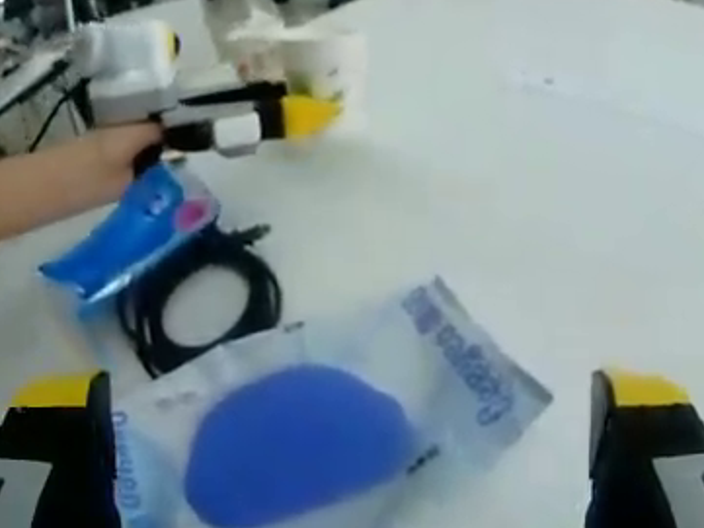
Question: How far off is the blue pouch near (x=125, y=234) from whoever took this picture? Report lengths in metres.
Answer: roughly 0.265 m

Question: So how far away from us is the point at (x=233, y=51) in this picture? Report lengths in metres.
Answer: roughly 0.320 m

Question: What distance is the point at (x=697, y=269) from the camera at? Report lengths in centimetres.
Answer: roughly 18.9 cm

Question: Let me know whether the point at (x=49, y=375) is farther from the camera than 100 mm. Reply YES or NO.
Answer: YES

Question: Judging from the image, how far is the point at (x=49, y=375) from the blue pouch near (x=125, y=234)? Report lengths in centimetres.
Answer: roughly 12.5 cm

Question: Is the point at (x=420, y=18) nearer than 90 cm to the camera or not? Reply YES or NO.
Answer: YES

